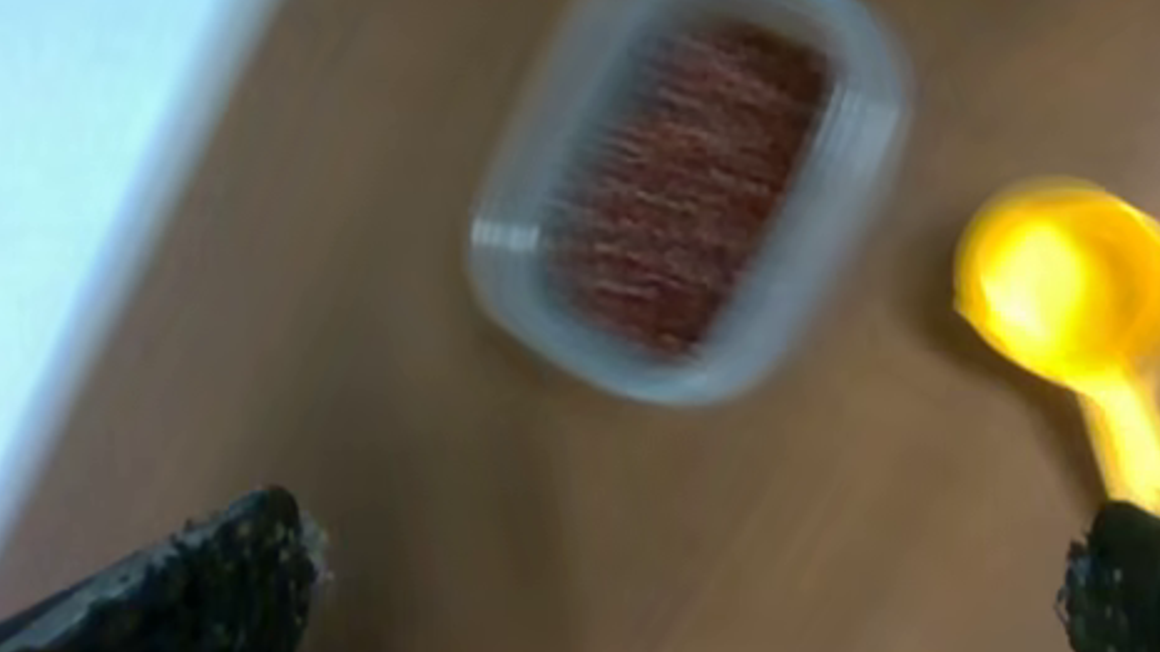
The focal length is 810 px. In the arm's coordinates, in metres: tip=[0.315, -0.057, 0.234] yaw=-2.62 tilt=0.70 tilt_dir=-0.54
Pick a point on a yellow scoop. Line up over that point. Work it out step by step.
Yellow scoop: at (1081, 282)
Spot straight below the gripper: (934, 427)
Gap right in the image ≈ 0.056 m
Gap up in the image ≈ 0.055 m
Image right, in the arm's axes = (cos(yaw), sin(yaw)) = (cos(-2.62), sin(-2.62)) = (-0.867, -0.498)
Image up, in the arm's axes = (-sin(yaw), cos(yaw)) = (0.498, -0.867)
Move = gap right × image right + gap up × image up = 0.056 × (-0.867, -0.498) + 0.055 × (0.498, -0.867) = (-0.021, -0.076) m
Target = tip + move = (0.315, -0.057) + (-0.021, -0.076) = (0.294, -0.133) m
Distance to move = √((-0.021)² + (-0.076)²) = 0.079 m
Lined up already (within 0.02 m)? 0.079 ≥ 0.02, so no
